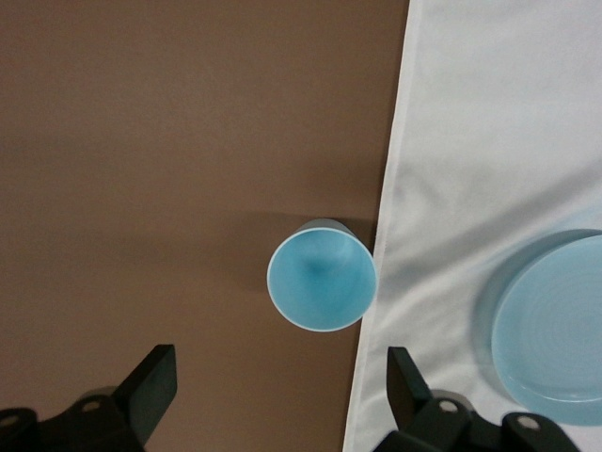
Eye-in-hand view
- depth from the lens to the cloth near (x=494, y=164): 312 mm
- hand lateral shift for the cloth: Right by 174 mm
